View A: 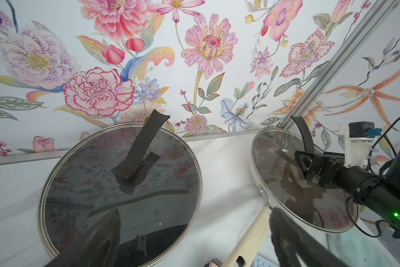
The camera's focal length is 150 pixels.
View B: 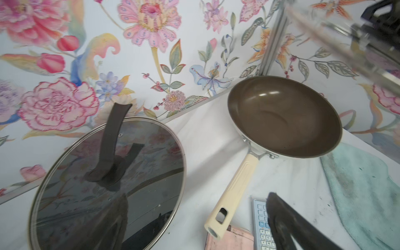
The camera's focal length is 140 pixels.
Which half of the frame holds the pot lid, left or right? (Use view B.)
left
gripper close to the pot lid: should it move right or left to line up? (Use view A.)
right
